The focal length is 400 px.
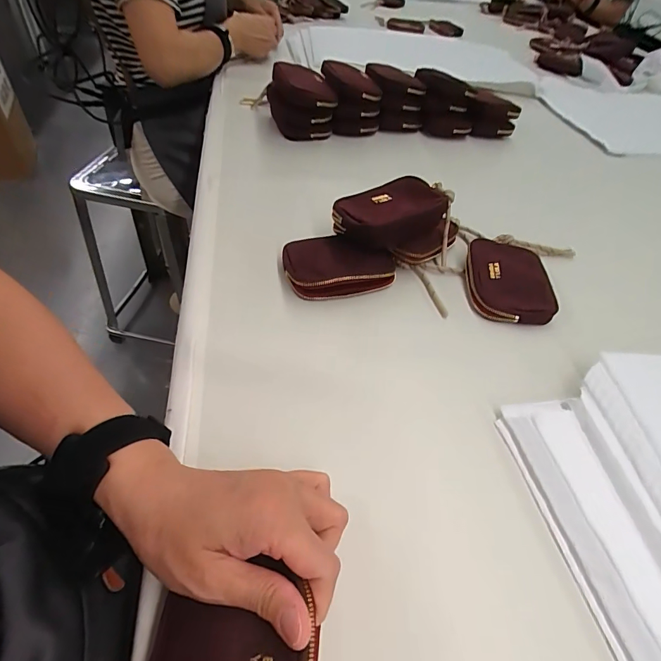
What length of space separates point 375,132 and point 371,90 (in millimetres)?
76

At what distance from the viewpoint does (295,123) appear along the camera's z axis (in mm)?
671

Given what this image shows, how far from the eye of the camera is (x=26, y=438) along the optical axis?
0.861 feet

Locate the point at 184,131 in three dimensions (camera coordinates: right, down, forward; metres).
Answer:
(-0.323, -0.441, 0.894)

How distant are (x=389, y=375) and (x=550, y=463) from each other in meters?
0.140

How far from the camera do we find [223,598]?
204mm

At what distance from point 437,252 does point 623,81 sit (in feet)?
3.460

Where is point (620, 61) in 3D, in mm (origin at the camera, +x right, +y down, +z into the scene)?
(795, -736, 1107)

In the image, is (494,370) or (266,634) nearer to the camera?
(266,634)

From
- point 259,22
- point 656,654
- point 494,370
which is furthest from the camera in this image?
point 259,22

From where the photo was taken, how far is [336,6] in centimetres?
121.9

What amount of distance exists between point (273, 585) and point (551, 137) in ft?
2.792

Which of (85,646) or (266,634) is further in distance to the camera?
(85,646)

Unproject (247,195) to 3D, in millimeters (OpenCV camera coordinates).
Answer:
(-124, -201, 602)

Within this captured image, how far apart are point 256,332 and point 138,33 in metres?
0.636

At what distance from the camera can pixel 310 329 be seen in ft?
1.281

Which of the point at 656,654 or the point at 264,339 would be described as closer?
the point at 656,654

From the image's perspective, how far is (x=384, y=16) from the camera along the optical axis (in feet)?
4.251

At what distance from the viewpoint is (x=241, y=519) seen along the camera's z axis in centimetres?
21.1

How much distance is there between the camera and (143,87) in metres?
0.838

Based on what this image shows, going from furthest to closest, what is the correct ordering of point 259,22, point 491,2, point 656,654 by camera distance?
point 491,2, point 259,22, point 656,654

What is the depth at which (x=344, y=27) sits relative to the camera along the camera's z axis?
1.143 metres

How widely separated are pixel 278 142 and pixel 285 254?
32.6cm
